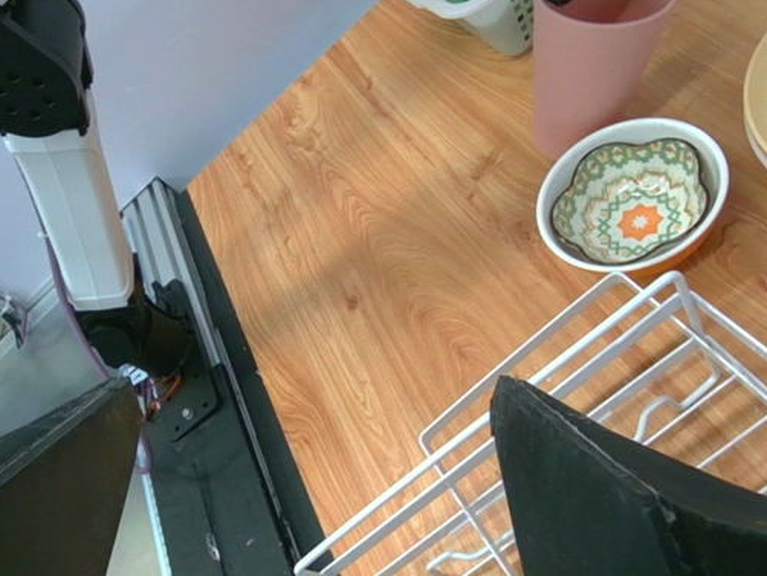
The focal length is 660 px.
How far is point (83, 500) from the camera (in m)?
0.12
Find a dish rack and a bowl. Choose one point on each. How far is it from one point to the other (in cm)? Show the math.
Dish rack: pixel (669, 407), depth ≈ 41.4 cm
Bowl: pixel (633, 188), depth ≈ 47.0 cm
Gap in the image plane ≈ 14.9 cm
Depth gap = 47.0 - 41.4 = 5.6 cm
Total distance = √(gap in the image plane² + depth gap²) = √(14.9² + 5.6²) = 15.9 cm
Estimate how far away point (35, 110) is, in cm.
41.0
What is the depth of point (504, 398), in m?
0.14
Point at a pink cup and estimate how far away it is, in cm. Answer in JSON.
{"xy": [596, 32], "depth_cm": 41.3}
